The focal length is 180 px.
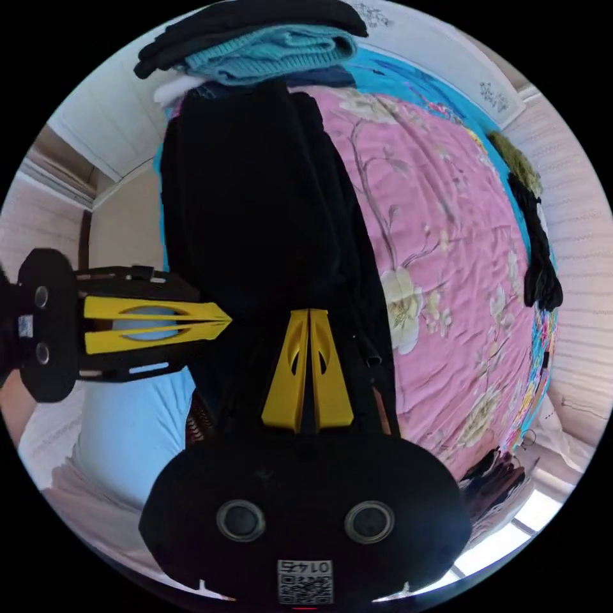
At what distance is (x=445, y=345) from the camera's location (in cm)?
21.1

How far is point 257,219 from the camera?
5.49 inches

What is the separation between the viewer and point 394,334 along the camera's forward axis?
7.49 inches

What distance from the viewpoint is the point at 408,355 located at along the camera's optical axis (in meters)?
0.20

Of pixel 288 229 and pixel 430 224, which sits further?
pixel 430 224

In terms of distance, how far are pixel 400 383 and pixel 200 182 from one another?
31.3 centimetres

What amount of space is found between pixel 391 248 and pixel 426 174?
0.17 meters

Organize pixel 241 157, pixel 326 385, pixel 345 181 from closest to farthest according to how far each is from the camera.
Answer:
pixel 326 385, pixel 241 157, pixel 345 181

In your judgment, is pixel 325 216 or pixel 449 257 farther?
pixel 449 257

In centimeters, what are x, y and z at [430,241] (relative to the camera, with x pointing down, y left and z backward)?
(-9.2, -16.1, -19.1)

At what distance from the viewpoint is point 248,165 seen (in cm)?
13.1

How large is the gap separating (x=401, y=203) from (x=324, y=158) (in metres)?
0.11

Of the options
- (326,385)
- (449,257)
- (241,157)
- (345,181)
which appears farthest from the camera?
(449,257)

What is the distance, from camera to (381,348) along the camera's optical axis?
0.593 feet

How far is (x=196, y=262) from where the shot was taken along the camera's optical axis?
0.14m

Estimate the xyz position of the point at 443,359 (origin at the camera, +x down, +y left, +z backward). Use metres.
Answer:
(0.070, -0.199, -0.213)

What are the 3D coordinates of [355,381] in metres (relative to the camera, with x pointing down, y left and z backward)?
(0.030, -0.020, -0.072)

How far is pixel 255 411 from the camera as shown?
0.06 m

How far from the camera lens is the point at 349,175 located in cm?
17.0

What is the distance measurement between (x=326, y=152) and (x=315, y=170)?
0.102 ft

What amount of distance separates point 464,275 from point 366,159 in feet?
0.72

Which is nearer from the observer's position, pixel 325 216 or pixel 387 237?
pixel 325 216

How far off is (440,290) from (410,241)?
0.08 meters
